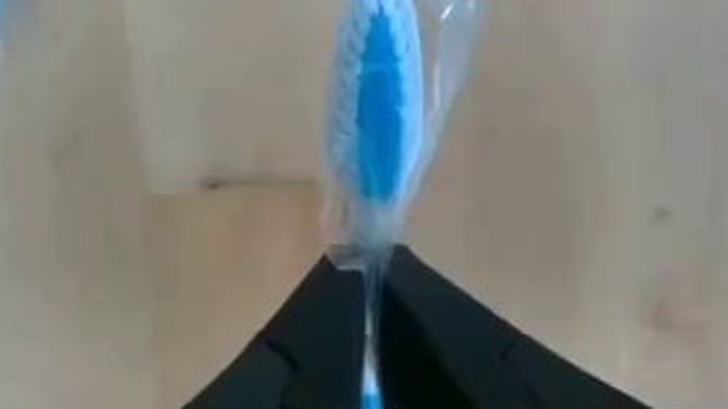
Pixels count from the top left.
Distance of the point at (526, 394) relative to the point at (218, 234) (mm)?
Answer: Around 85 mm
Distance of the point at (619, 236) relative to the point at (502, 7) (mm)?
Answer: Around 51 mm
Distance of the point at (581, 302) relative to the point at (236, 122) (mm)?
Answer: Around 77 mm
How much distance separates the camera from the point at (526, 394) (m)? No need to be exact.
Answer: Around 0.07 m
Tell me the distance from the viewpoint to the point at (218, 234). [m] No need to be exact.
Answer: Around 0.14 m
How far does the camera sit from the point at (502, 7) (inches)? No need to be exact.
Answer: Around 5 in
